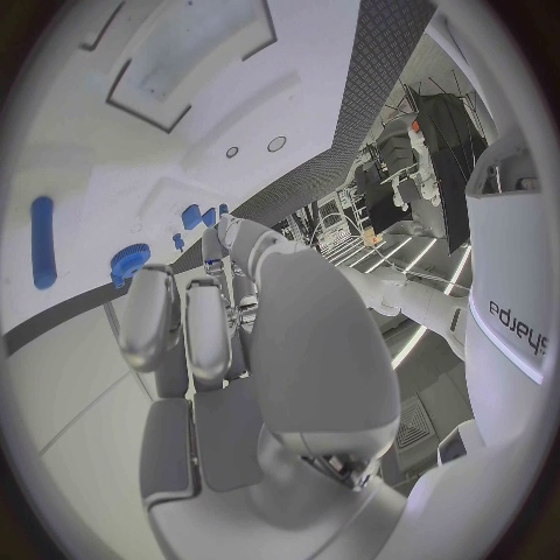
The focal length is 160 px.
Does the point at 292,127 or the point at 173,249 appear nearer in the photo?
the point at 292,127

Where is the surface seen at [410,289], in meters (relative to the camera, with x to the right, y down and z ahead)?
(0.395, 0.025, 0.360)

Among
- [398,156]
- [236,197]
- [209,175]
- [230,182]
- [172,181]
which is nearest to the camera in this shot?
[172,181]

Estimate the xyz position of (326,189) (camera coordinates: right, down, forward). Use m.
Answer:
(0.178, -0.251, 0.499)

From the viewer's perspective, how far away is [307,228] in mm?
810

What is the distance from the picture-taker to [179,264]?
392 mm

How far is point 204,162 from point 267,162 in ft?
0.283

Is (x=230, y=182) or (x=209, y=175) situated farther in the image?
(x=230, y=182)

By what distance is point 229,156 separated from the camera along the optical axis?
0.434ft

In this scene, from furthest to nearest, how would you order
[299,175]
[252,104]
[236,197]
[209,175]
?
[299,175] → [236,197] → [209,175] → [252,104]

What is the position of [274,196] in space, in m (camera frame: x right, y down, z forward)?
(-0.001, -0.149, 0.336)

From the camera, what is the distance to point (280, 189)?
311 mm

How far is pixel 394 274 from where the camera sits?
39.0 cm

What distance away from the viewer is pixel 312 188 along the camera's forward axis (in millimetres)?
418

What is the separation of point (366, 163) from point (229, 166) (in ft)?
7.162

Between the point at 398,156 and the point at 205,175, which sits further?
the point at 398,156

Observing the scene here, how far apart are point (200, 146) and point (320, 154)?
8.25 inches

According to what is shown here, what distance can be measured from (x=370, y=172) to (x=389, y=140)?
2.656 ft

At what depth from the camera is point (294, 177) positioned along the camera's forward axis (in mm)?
285

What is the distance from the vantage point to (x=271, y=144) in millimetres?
145

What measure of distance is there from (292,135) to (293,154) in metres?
0.044

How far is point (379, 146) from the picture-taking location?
1.051 m

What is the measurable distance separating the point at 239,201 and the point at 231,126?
156mm
